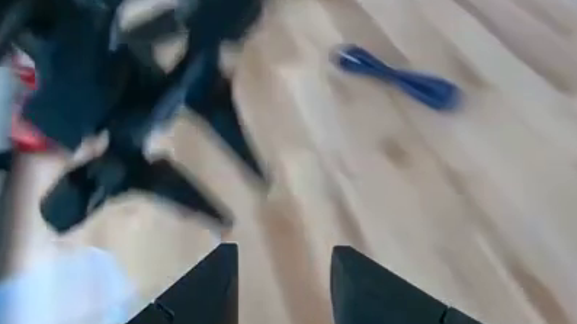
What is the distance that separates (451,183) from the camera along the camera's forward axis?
446 mm

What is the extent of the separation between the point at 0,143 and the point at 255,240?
478 millimetres

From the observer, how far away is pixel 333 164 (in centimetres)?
50.0

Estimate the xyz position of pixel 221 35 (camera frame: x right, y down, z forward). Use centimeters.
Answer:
(-3.8, -7.0, 26.6)

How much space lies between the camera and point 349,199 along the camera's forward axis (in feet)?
1.531

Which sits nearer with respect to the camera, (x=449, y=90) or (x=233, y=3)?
(x=233, y=3)

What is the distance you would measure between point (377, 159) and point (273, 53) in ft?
0.830

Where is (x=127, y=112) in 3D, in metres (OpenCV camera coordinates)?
(-0.096, -0.029, 0.276)

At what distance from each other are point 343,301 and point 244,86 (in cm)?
55.9

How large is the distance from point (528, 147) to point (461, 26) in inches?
7.79

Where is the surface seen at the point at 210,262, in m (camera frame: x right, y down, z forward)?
(-0.016, 0.020, 0.092)

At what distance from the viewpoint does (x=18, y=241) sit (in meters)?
0.568

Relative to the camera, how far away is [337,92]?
57.0cm

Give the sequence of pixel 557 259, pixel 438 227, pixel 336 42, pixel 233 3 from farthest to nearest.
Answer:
pixel 336 42
pixel 438 227
pixel 557 259
pixel 233 3

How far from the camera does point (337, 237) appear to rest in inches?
17.44

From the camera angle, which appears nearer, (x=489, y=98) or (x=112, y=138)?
(x=112, y=138)

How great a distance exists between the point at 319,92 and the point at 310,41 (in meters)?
0.109

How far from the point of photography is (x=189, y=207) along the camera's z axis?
0.296m

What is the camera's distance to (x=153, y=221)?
52.2 cm

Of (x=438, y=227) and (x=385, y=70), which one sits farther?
(x=385, y=70)

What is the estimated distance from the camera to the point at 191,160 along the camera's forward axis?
0.570 metres

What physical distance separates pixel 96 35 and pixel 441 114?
0.360 metres

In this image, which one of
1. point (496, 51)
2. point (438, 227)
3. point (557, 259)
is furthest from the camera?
point (496, 51)
